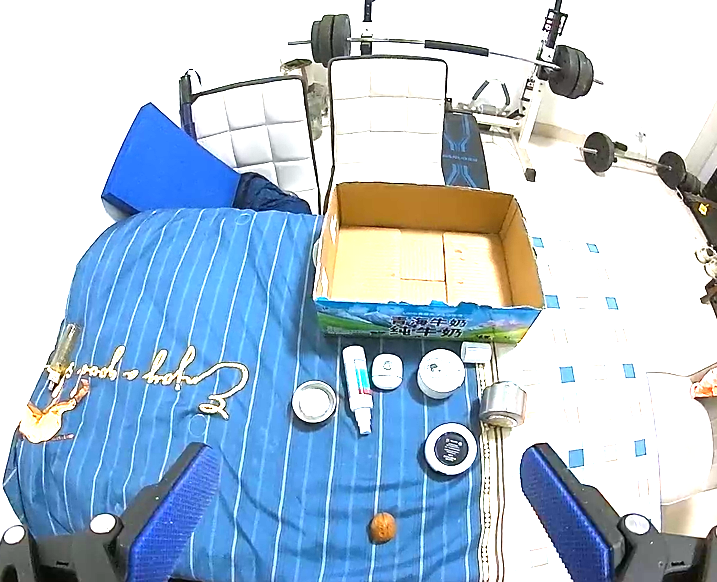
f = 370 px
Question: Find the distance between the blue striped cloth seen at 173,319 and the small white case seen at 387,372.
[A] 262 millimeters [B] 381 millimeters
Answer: B

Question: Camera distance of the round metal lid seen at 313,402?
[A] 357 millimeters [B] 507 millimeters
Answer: B

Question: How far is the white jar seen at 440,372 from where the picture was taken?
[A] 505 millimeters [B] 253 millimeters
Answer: A

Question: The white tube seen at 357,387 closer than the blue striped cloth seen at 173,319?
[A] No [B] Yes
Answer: B

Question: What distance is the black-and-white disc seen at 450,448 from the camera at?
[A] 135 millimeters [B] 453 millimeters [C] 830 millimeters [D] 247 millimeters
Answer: B

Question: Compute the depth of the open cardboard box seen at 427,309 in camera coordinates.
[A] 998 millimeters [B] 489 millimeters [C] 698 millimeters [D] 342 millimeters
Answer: B

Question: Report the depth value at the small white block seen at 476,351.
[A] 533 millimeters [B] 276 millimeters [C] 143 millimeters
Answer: A

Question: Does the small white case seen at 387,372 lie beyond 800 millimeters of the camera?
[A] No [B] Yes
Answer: A

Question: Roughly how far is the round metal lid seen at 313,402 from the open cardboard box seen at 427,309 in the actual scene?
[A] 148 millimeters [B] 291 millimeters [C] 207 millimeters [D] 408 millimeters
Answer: C

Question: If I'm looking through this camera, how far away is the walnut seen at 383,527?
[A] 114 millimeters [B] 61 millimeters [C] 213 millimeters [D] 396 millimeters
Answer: D

